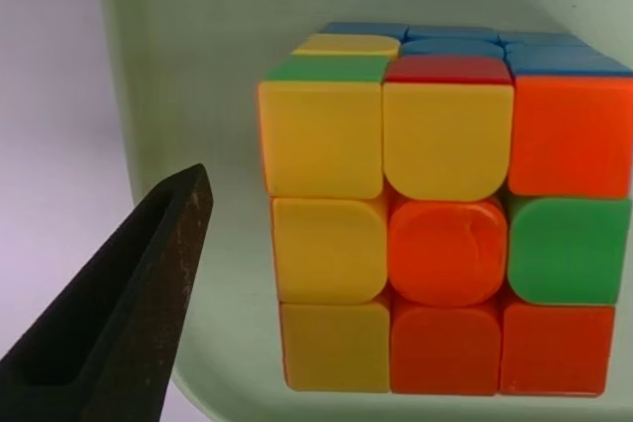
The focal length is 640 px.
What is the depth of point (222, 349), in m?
0.18
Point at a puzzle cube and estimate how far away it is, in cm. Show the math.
Position in the image: (446, 246)
Edges: (388, 252), (506, 252)
Size in pixels = 506 − 388 = 118 px
Actual size ≈ 1.8 cm
Depth = focal length × actual size / size in pixels = 640 × 1.8 / 118 = 9.8 cm
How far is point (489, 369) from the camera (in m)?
0.11
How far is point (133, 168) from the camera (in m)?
0.15
